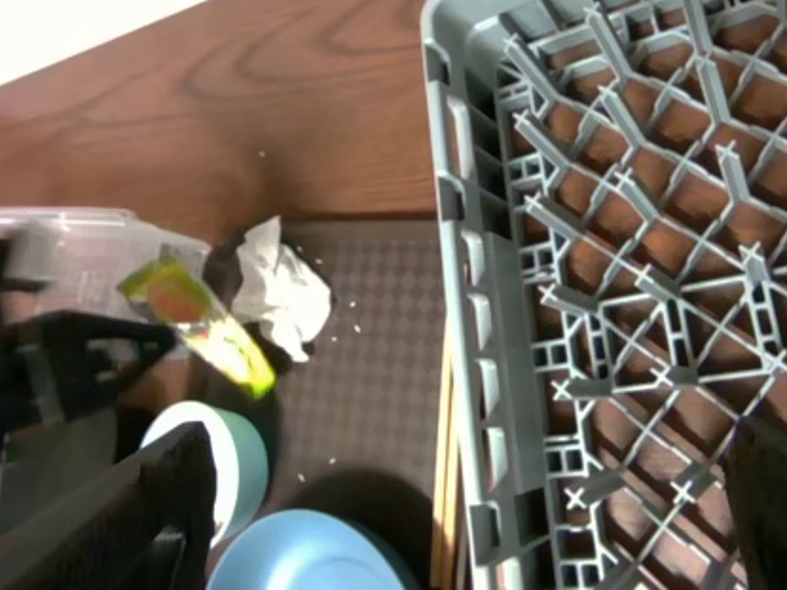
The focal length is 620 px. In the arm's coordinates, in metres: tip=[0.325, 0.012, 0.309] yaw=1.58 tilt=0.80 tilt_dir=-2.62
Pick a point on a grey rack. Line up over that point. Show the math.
Grey rack: pixel (774, 232)
Spot straight below the gripper: (717, 421)
Offset right in the picture ≈ 0.042 m
Offset up in the picture ≈ 0.110 m
Picture right, in the arm's axes = (cos(yaw), sin(yaw)) = (cos(1.58), sin(1.58)) = (-0.009, 1.000)
Picture up, in the arm's axes = (-sin(yaw), cos(yaw)) = (-1.000, -0.009)
Move = offset right × picture right + offset up × picture up = 0.042 × (-0.009, 1.000) + 0.110 × (-1.000, -0.009) = (-0.110, 0.041) m
Goal = tip + move = (0.325, 0.012) + (-0.110, 0.041) = (0.215, 0.053) m
Distance to move = √((-0.110)² + 0.041²) = 0.117 m
Already lined up (within 0.02 m)? 0.117 ≥ 0.02, so no
